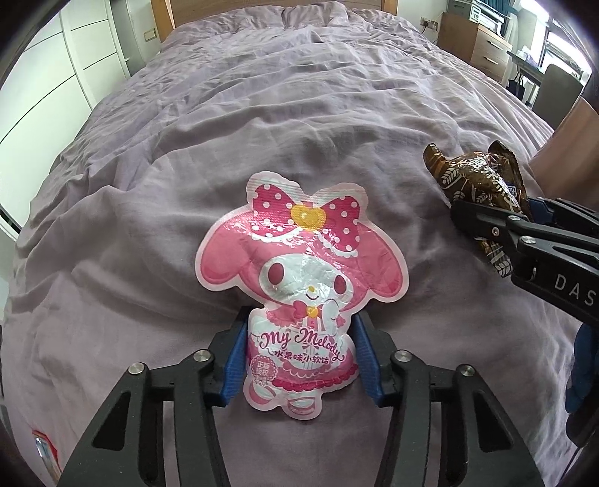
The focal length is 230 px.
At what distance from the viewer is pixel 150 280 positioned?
4.13 inches

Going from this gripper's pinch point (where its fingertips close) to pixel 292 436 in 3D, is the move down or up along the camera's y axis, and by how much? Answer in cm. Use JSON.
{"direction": "down", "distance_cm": 4.6}

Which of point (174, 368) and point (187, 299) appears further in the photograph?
point (187, 299)

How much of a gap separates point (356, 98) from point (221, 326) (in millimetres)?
222

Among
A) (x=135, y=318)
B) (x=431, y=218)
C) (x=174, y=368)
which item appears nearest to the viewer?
(x=174, y=368)

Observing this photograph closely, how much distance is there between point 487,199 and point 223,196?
0.15m

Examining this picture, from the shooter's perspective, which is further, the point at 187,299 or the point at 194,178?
the point at 194,178

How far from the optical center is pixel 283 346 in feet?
0.29

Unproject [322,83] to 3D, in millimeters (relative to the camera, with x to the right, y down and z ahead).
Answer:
(23, -185, 201)

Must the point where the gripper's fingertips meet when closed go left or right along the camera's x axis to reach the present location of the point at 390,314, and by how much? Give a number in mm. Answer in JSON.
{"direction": "right", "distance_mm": 43}

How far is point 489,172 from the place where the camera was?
0.09 m

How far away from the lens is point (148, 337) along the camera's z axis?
9.7 centimetres

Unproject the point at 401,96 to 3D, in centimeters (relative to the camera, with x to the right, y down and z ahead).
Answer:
(11.0, -17.2, 19.2)

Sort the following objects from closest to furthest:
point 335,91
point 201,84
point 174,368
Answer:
point 174,368, point 335,91, point 201,84

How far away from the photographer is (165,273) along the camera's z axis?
104mm

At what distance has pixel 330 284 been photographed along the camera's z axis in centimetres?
10.0

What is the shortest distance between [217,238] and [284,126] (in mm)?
101

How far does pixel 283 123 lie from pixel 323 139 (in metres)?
0.04

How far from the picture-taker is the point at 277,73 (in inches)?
8.63

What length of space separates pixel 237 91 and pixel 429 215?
22.5 centimetres

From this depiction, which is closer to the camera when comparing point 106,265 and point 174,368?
point 174,368

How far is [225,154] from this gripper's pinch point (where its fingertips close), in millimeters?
117

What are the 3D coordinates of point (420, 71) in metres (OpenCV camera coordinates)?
(0.214, -0.325, 0.273)

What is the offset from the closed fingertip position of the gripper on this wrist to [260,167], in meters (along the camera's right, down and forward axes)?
(-0.024, -0.087, 0.002)

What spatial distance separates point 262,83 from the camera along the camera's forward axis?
0.677 feet

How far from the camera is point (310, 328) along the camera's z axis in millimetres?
90

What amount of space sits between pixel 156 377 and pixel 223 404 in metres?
0.03
